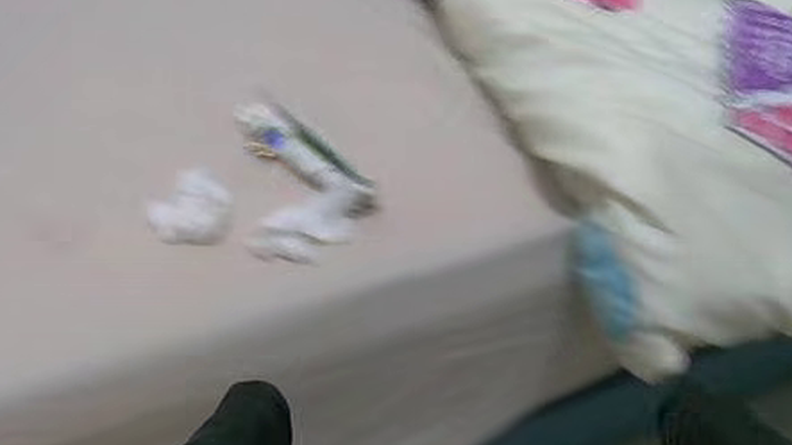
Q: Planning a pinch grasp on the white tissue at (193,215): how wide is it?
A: roughly 2.5 in
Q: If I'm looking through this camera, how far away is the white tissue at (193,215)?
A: roughly 21.2 in
